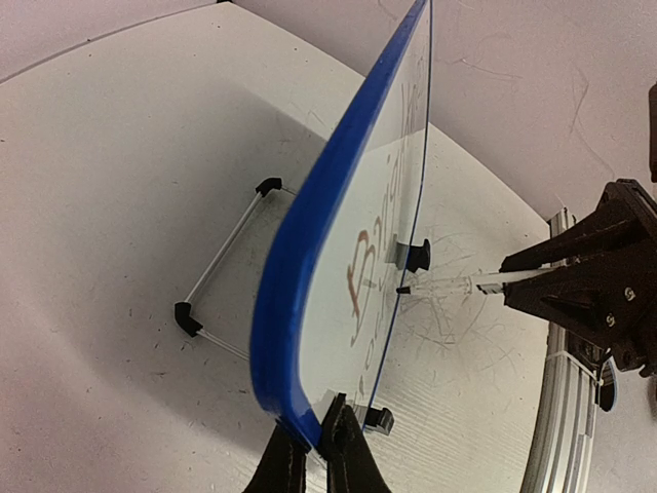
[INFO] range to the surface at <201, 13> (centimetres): 47
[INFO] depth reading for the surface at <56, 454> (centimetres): 14
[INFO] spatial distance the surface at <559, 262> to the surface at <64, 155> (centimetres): 38
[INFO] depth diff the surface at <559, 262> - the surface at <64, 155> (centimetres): -11
